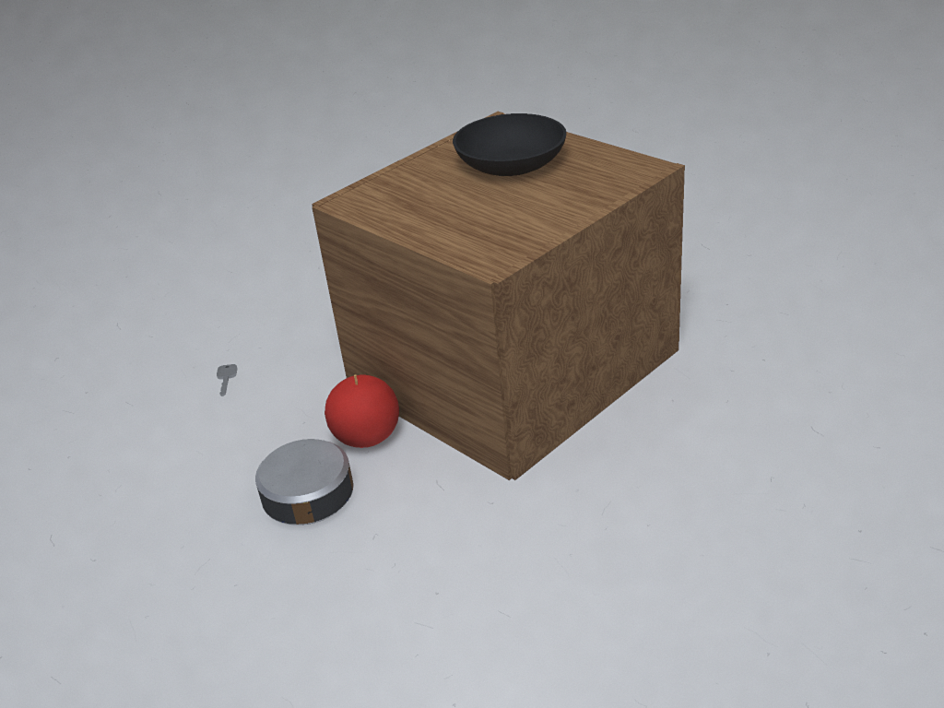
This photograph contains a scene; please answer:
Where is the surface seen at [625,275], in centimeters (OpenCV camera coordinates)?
(14.2, -7.3, 95.1)

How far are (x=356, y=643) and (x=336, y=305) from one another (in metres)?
0.346

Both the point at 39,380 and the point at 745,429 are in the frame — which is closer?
the point at 745,429

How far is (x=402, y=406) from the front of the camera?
1017mm

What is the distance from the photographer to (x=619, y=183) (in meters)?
0.940

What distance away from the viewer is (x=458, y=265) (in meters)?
0.848

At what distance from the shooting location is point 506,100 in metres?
1.674

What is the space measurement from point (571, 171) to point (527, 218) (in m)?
0.096

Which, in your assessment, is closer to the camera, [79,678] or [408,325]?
[79,678]

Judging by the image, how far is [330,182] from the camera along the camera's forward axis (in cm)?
148.4

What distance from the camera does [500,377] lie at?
874mm

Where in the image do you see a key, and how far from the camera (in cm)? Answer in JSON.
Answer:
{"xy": [225, 375], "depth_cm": 111.1}

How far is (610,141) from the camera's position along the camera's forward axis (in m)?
1.513

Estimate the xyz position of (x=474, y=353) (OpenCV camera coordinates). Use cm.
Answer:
(0.2, 0.0, 88.3)

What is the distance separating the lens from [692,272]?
120.2 centimetres

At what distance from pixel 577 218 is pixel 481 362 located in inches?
5.96

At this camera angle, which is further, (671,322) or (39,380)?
(39,380)

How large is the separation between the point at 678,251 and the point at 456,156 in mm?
237
